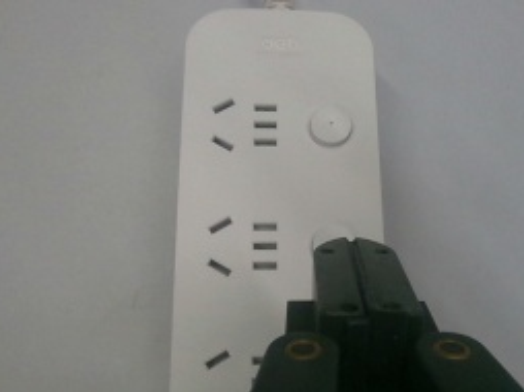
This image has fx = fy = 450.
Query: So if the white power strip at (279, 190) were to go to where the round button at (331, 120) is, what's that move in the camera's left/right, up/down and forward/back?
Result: 17 millimetres right, then 25 millimetres up, then 5 millimetres forward
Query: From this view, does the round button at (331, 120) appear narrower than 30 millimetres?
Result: yes
